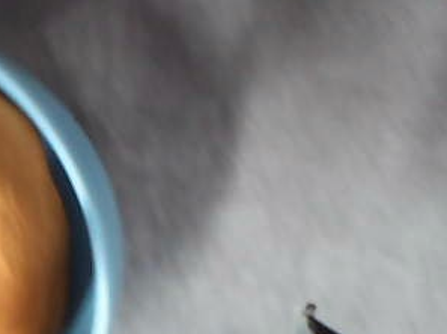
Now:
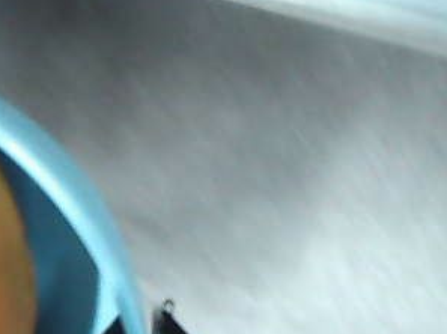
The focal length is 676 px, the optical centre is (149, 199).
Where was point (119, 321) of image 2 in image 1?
on the gripper
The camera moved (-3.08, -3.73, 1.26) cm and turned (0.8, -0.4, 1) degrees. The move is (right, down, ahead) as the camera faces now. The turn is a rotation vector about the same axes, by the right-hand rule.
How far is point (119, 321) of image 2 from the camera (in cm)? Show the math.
Same point in image 1: it moves with the camera, so can't triangulate
Estimated depth ~ 12.3 cm
